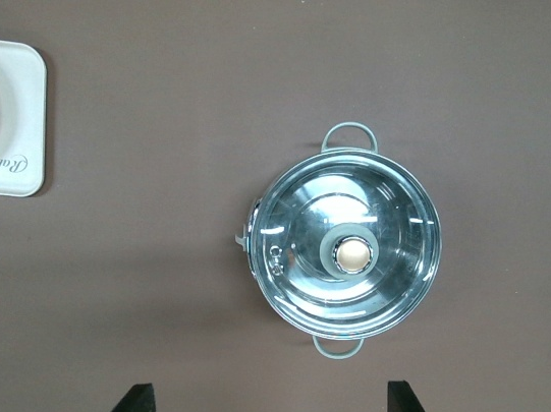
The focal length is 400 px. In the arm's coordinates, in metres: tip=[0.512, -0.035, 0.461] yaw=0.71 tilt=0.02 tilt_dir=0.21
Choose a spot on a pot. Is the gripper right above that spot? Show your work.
Pot: at (339, 239)
Where the gripper would land: (283, 255)
Offset right in the image ≈ 0.066 m
Offset up in the image ≈ 0.029 m
Image right, in the arm's axes = (cos(yaw), sin(yaw)) = (cos(0.71), sin(0.71)) = (0.758, 0.652)
Image up, in the arm's axes = (-sin(yaw), cos(yaw)) = (-0.652, 0.758)
Move = offset right · image right + offset up · image up = 0.066 · (0.758, 0.652) + 0.029 · (-0.652, 0.758) = (0.031, 0.065) m
Target = tip + move = (0.512, -0.035) + (0.031, 0.065) = (0.543, 0.030) m
Length of the move = √(0.031² + 0.065²) = 0.072 m
Lined up (within 0.02 m)? 0.072 ≥ 0.02, so no
